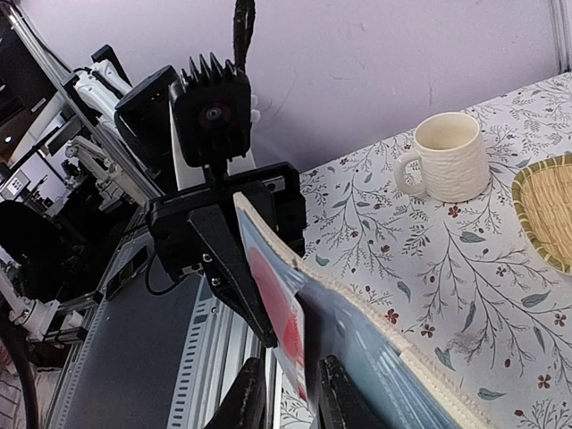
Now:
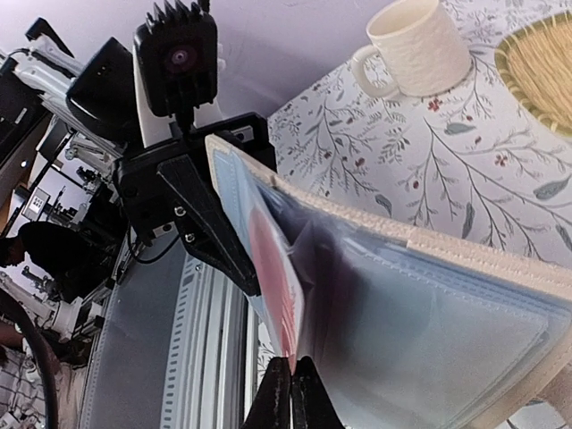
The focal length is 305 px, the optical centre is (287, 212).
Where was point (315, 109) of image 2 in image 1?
[342, 184]
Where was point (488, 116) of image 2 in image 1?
[496, 232]
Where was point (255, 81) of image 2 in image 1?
[285, 139]
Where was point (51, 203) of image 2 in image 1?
[29, 188]
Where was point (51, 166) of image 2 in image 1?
[37, 151]
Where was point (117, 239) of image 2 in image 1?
[88, 241]
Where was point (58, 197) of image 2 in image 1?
[38, 185]
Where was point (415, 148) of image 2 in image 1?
[434, 247]
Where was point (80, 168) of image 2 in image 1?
[66, 161]
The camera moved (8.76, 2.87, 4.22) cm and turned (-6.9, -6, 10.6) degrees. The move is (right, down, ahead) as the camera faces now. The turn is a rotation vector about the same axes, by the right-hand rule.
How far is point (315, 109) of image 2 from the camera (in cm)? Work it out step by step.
Match in image 1: (342, 184)
Lens distortion: small
Corrected for the turn = (342, 184) rotated by (6.9, 6, -10.6) degrees = (367, 132)
Disparity in x = 367 - 315 = 52 px
Pixels from centre = 367 - 287 = 80 px
Depth = (focal length · move right - pixels from centre · move ahead) / disparity = (305 · 8.76 - 80 · 4.22) / 52 = (2671.8 - 337.6) / 52 = 2334.2 / 52 = 44.9 cm
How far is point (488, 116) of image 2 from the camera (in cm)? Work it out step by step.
Match in image 1: (496, 232)
Lens distortion: too large to triangulate
Depth by eye ≈ 22.9 cm
